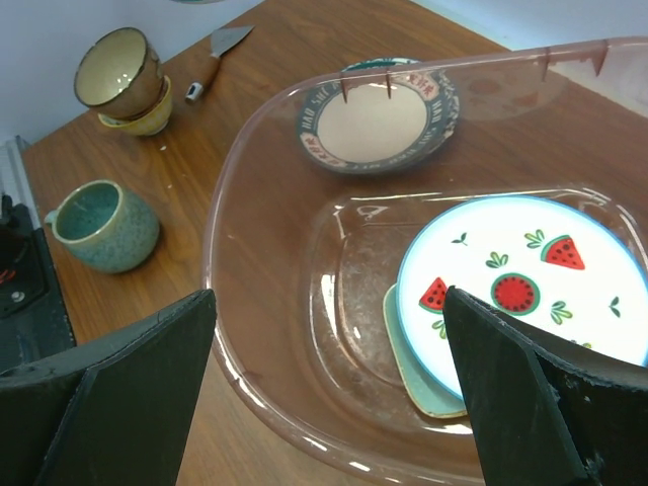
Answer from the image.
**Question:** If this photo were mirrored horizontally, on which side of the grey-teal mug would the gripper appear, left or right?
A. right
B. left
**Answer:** B.

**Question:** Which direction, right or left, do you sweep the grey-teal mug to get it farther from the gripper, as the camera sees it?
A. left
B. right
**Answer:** A.

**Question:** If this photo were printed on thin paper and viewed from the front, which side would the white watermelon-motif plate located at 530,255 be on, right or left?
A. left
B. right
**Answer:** B.

